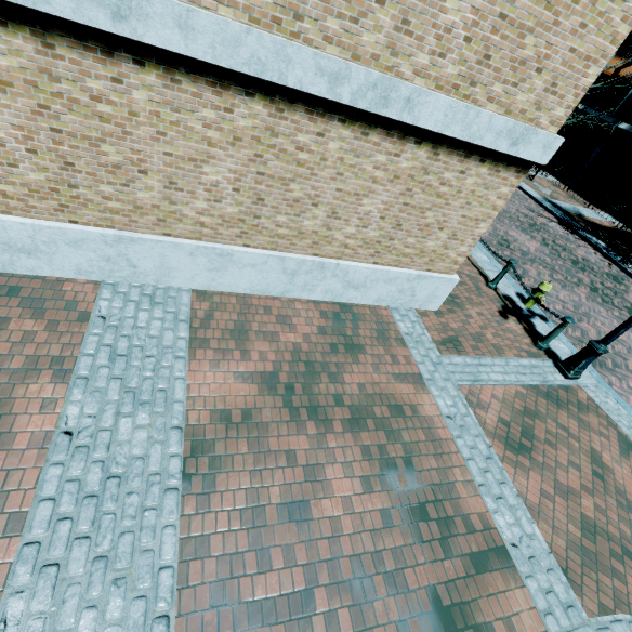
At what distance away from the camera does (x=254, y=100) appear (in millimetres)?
4058

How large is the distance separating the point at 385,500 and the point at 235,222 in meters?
4.24

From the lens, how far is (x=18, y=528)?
295 centimetres

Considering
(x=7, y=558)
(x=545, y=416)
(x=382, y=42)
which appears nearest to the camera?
(x=7, y=558)

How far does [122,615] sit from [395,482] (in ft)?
10.0

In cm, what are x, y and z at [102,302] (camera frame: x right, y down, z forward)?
(-305, -19, 490)

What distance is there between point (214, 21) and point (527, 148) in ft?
14.6

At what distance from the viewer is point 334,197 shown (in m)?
5.16

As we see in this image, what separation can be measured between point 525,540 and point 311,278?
4708 millimetres

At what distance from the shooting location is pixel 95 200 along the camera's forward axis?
4.47 m

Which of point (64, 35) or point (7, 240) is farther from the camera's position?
point (7, 240)

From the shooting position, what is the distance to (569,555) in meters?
4.35

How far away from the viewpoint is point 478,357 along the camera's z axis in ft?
21.9

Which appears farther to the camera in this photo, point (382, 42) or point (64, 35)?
point (382, 42)

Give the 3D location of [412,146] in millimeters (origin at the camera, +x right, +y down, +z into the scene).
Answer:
(1338, -2339, 4857)

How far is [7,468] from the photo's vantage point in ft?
10.6

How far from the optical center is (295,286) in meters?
6.11

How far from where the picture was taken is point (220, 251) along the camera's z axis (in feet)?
17.3

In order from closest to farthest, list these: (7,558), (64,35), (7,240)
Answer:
(7,558) < (64,35) < (7,240)

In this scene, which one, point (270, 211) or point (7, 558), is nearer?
point (7, 558)

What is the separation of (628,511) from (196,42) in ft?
27.5

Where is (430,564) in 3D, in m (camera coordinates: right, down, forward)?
(1.25, 2.73, 3.77)

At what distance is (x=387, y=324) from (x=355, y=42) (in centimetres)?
427
